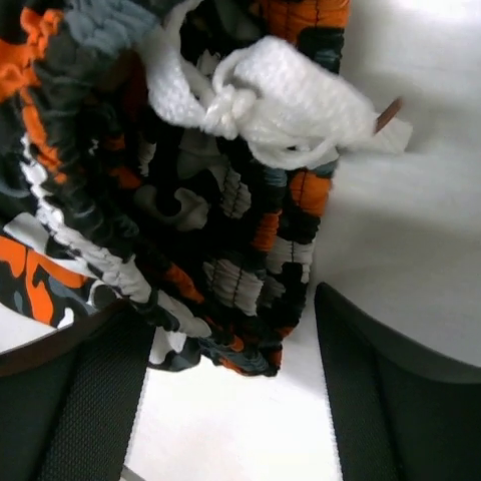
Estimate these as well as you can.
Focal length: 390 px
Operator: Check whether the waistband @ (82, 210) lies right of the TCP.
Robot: no
